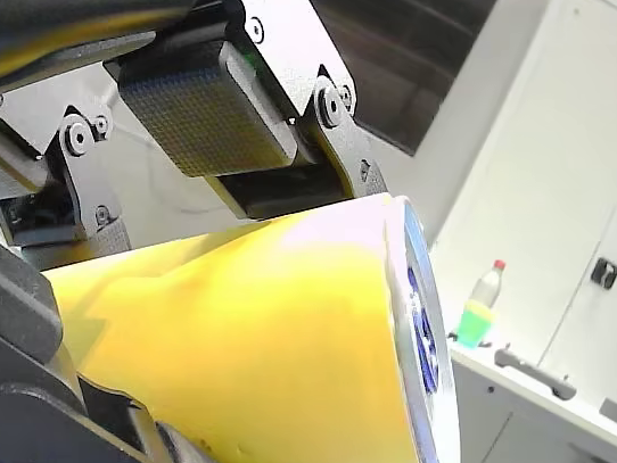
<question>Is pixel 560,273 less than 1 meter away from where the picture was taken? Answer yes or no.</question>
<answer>No.</answer>
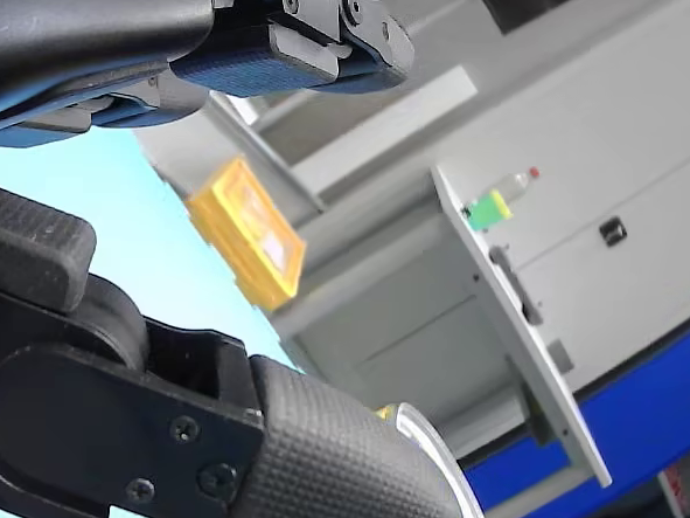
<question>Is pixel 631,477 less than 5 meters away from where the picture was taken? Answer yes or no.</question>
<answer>Yes.</answer>
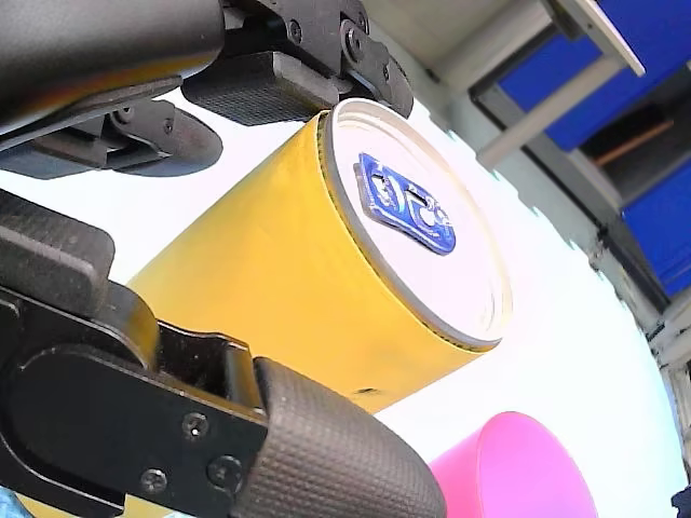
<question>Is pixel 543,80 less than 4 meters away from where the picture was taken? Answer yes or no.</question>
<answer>Yes.</answer>
